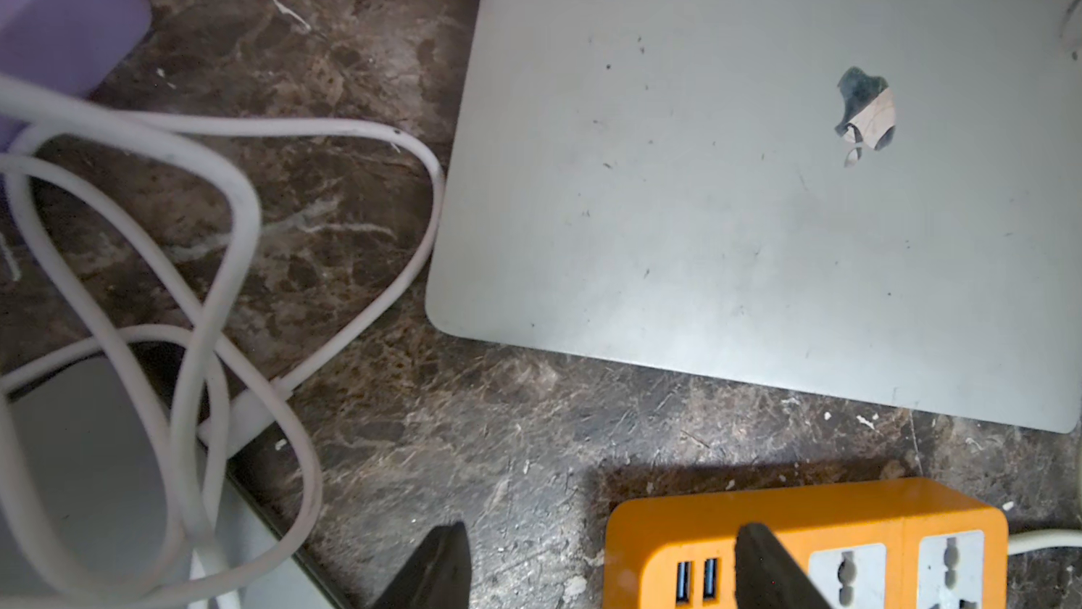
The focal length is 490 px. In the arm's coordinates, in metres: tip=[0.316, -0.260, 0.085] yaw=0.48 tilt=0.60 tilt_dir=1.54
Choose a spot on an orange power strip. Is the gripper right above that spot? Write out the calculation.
Orange power strip: at (849, 504)
Where the gripper would land: (528, 445)
Error right in the image ≈ 0.118 m
Error up in the image ≈ -0.027 m
Image right, in the arm's axes = (cos(yaw), sin(yaw)) = (cos(0.48), sin(0.48)) = (0.887, 0.462)
Image up, in the arm's axes = (-sin(yaw), cos(yaw)) = (-0.462, 0.887)
Move = error right · image right + error up · image up = 0.118 · (0.887, 0.462) + (-0.027) · (-0.462, 0.887) = (0.117, 0.031) m
New position = tip + move = (0.316, -0.260) + (0.117, 0.031) = (0.433, -0.229) m
Length of the move = √(0.117² + 0.031²) = 0.121 m
Lined up (within 0.02 m)? 0.121 ≥ 0.02, so no
